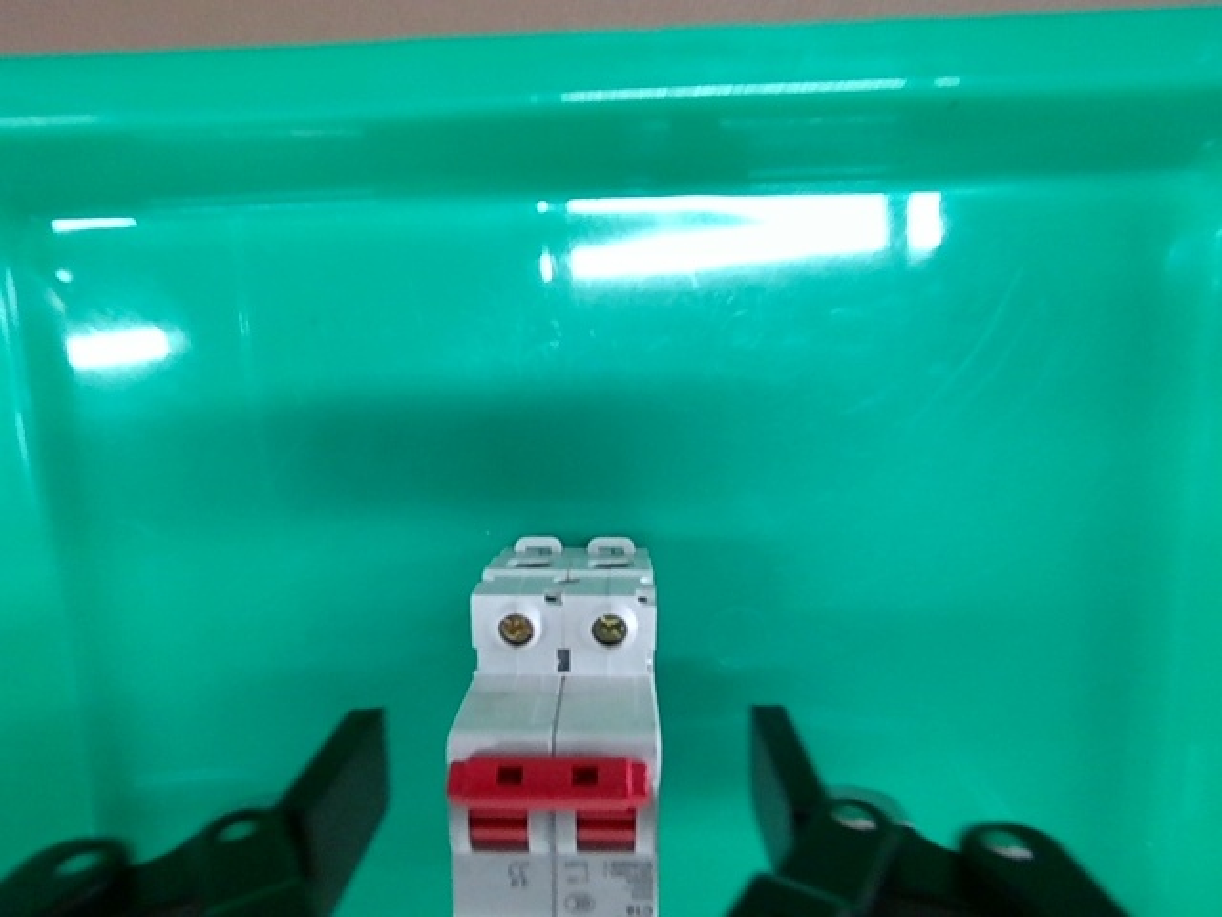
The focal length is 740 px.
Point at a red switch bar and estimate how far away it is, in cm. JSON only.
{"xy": [516, 782], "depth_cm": 12.2}
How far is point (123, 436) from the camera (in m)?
0.178
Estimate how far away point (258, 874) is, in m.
0.097
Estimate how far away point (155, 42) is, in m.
0.165
